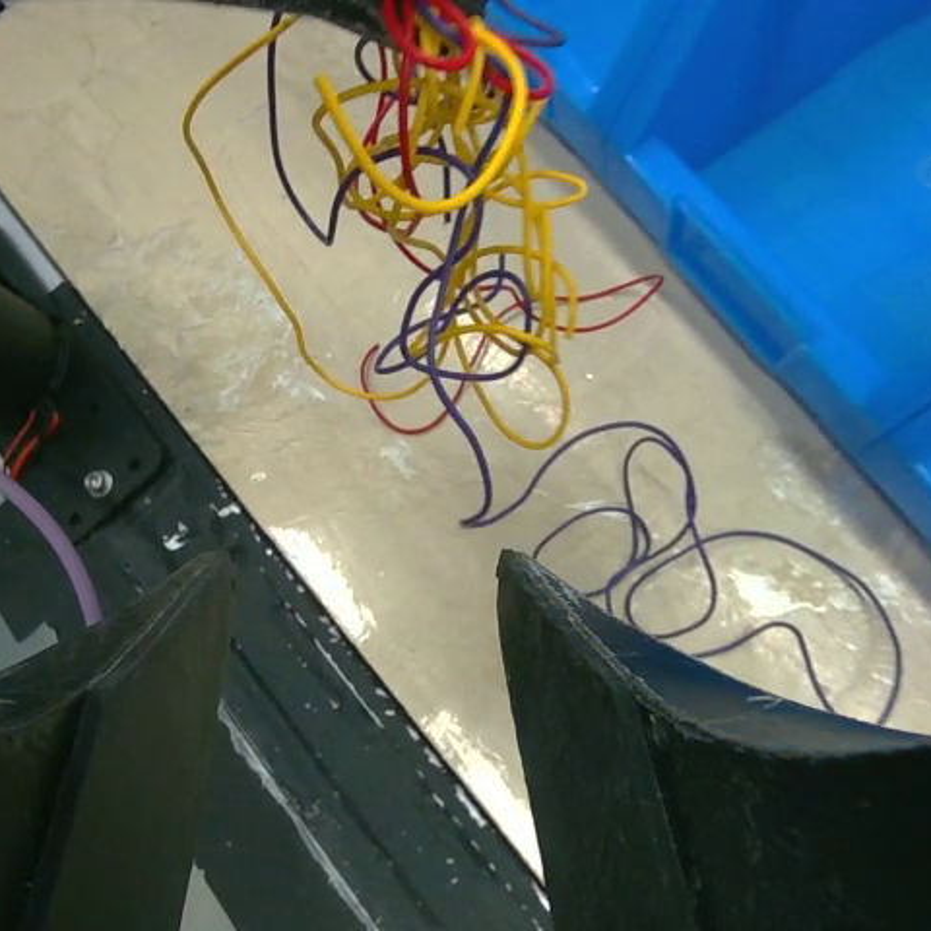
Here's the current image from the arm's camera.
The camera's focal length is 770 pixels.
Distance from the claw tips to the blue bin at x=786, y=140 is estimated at 31 centimeters.
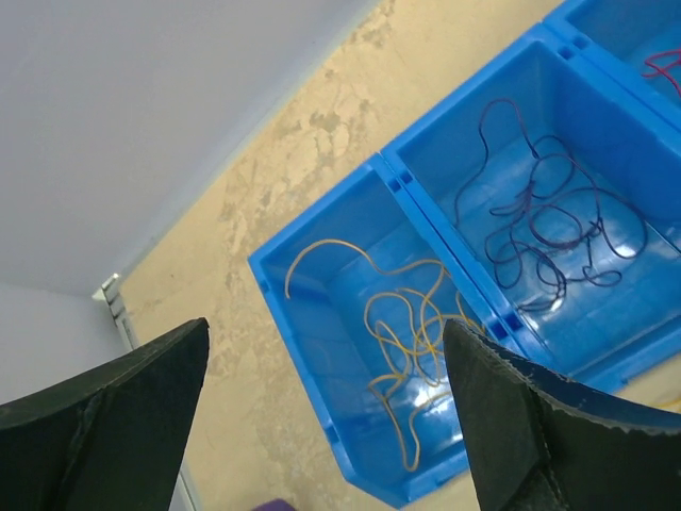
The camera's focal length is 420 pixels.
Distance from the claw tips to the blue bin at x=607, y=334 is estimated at 29 centimeters.
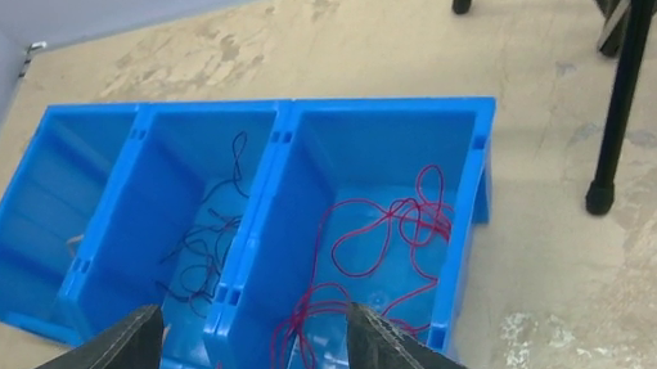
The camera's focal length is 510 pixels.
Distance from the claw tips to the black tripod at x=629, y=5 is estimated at 31 centimeters.
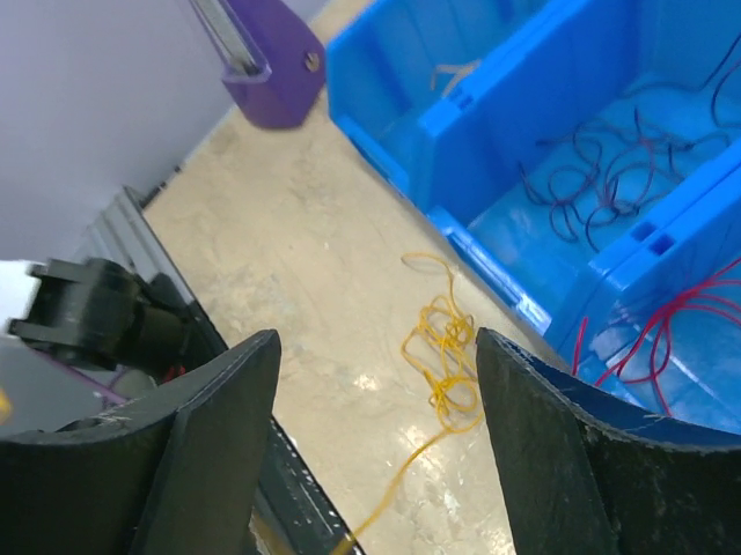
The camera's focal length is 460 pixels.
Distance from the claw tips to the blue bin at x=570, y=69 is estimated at 28 centimeters.
